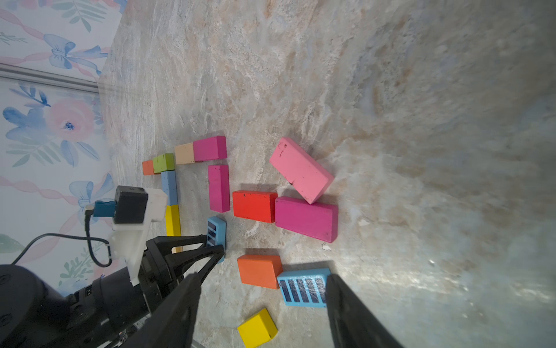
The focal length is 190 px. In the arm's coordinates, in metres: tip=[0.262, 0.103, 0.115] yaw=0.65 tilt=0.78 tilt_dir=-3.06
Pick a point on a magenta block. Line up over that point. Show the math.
Magenta block: pixel (311, 220)
Where the gripper would land: (342, 227)
Offset right in the picture ≈ -0.023 m
Offset up in the picture ≈ 0.004 m
Picture right, in the arm's axes = (cos(yaw), sin(yaw)) = (cos(0.65), sin(0.65)) = (0.796, 0.605)
Picture up, in the arm's axes = (-sin(yaw), cos(yaw)) = (-0.605, 0.796)
Move = offset right × picture right + offset up × picture up = -0.023 × (0.796, 0.605) + 0.004 × (-0.605, 0.796) = (-0.021, -0.011) m
Goal = tip + move = (0.262, 0.103) + (-0.021, -0.011) = (0.241, 0.092) m
Length of the move = √((-0.021)² + (-0.011)²) = 0.024 m
Lined up before the move (within 0.02 m)? 0.024 ≥ 0.02, so no
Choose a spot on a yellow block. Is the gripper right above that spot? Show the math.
Yellow block: pixel (257, 330)
Where the gripper would land: (342, 227)
Offset right in the picture ≈ -0.096 m
Offset up in the picture ≈ -0.141 m
Picture right, in the arm's axes = (cos(yaw), sin(yaw)) = (cos(0.65), sin(0.65)) = (0.796, 0.605)
Picture up, in the arm's axes = (-sin(yaw), cos(yaw)) = (-0.605, 0.796)
Move = offset right × picture right + offset up × picture up = -0.096 × (0.796, 0.605) + (-0.141) × (-0.605, 0.796) = (0.009, -0.170) m
Goal = tip + move = (0.262, 0.103) + (0.009, -0.170) = (0.271, -0.067) m
Length of the move = √(0.009² + (-0.170)²) = 0.170 m
Lined up (within 0.02 m)? 0.170 ≥ 0.02, so no
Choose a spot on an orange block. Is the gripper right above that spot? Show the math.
Orange block: pixel (259, 267)
Where the gripper would land: (342, 227)
Offset right in the picture ≈ -0.091 m
Offset up in the picture ≈ -0.062 m
Picture right, in the arm's axes = (cos(yaw), sin(yaw)) = (cos(0.65), sin(0.65)) = (0.796, 0.605)
Picture up, in the arm's axes = (-sin(yaw), cos(yaw)) = (-0.605, 0.796)
Move = offset right × picture right + offset up × picture up = -0.091 × (0.796, 0.605) + (-0.062) × (-0.605, 0.796) = (-0.035, -0.104) m
Goal = tip + move = (0.262, 0.103) + (-0.035, -0.104) = (0.227, -0.001) m
Length of the move = √((-0.035)² + (-0.104)²) = 0.110 m
Lined up (within 0.02 m)? 0.110 ≥ 0.02, so no
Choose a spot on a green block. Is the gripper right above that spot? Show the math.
Green block: pixel (163, 162)
Where the gripper would land: (342, 227)
Offset right in the picture ≈ -0.329 m
Offset up in the picture ≈ 0.050 m
Picture right, in the arm's axes = (cos(yaw), sin(yaw)) = (cos(0.65), sin(0.65)) = (0.796, 0.605)
Picture up, in the arm's axes = (-sin(yaw), cos(yaw)) = (-0.605, 0.796)
Move = offset right × picture right + offset up × picture up = -0.329 × (0.796, 0.605) + 0.050 × (-0.605, 0.796) = (-0.292, -0.159) m
Goal = tip + move = (0.262, 0.103) + (-0.292, -0.159) = (-0.030, -0.056) m
Length of the move = √((-0.292)² + (-0.159)²) = 0.332 m
Lined up (within 0.02 m)? 0.332 ≥ 0.02, so no
